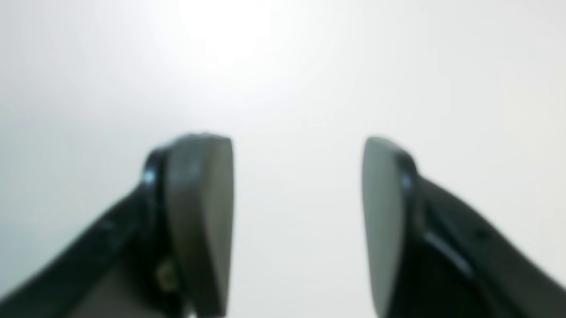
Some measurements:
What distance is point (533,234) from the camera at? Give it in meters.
~0.197 meters.

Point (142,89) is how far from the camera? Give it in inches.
~8.6 inches.

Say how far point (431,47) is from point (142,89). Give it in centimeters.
~14.3 centimeters.

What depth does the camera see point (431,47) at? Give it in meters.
~0.223 meters.

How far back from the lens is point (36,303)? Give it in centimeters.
~6.3 centimeters.

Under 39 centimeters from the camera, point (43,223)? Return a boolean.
True

